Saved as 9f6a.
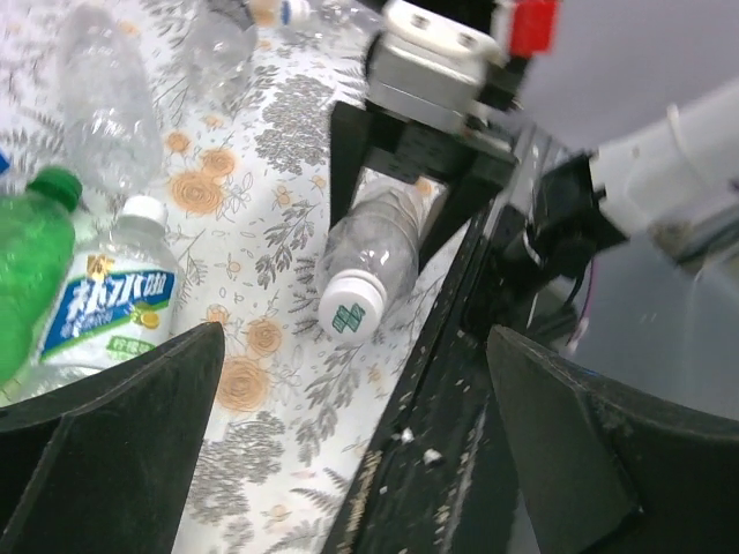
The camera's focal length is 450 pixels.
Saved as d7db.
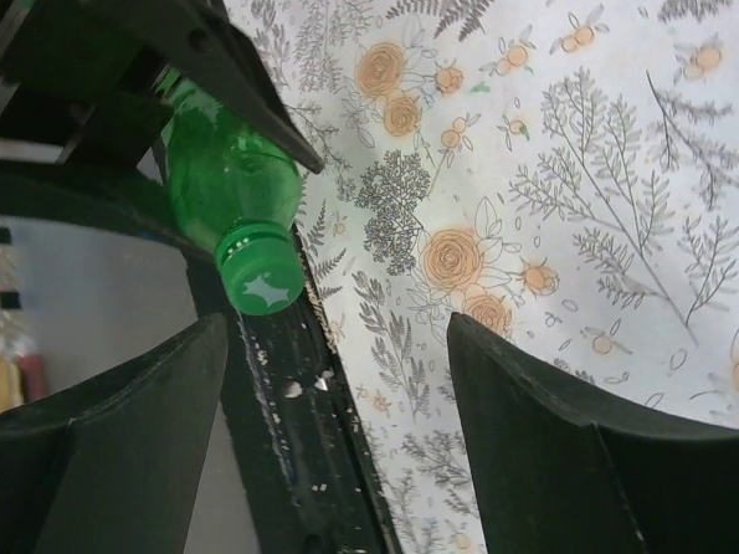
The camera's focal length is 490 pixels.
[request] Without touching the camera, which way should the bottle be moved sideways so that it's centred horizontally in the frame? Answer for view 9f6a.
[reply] Right.
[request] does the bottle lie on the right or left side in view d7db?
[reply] Left.
